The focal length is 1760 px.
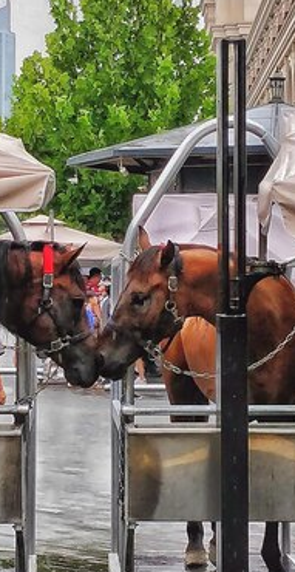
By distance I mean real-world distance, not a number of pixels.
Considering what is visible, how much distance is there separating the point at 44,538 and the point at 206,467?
4234mm

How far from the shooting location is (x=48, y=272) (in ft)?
31.9

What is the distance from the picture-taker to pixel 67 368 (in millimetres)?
9902

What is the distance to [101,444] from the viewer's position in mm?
20935

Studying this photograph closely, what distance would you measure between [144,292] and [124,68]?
146 feet

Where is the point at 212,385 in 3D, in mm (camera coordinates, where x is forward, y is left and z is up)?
(11035, -406, -624)

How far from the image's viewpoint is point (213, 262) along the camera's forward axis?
32.7ft

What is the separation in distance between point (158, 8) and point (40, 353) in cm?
4461

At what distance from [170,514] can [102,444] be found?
1175cm

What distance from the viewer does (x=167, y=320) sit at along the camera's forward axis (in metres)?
9.92

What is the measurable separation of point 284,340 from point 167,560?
301 centimetres

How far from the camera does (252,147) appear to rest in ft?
85.2

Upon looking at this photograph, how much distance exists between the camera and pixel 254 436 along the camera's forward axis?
933 centimetres

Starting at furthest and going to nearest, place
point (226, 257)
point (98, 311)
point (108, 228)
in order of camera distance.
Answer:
point (108, 228), point (98, 311), point (226, 257)

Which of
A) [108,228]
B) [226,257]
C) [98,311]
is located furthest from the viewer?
[108,228]

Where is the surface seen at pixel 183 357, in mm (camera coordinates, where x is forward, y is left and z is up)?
(12085, -244, -493)

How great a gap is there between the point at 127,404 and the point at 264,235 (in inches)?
66.8

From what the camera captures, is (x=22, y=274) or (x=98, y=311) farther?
(x=98, y=311)

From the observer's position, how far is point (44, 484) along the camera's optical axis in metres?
16.7

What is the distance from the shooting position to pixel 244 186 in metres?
8.49

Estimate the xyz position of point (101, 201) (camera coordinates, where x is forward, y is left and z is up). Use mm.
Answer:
(52357, 1380, 2507)

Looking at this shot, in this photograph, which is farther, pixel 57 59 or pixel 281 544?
pixel 57 59
